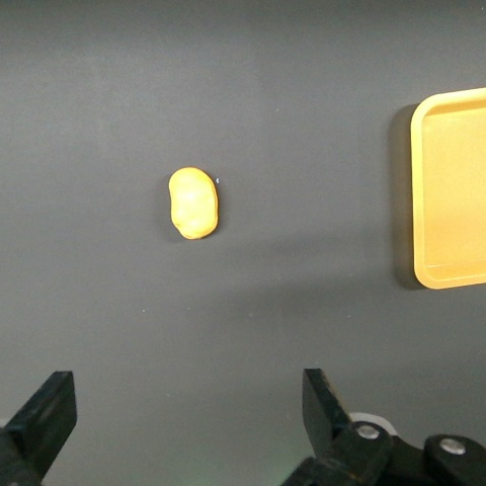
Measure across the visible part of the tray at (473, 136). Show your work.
True size ≈ 26.4 cm
Edge pixels: (473, 89), (473, 284)
Apparent size = 284 - 89 = 195 px
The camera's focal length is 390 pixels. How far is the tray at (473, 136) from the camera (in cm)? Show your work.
Depth = focal length * true size / apparent size = 390 * 26.4 / 195 = 52.8 cm
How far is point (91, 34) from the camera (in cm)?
49.9
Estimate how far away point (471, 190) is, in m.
0.55
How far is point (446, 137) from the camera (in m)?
0.53
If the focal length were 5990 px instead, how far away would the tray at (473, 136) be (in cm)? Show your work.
Depth = focal length * true size / apparent size = 5990 * 26.4 / 195 = 811.0 cm
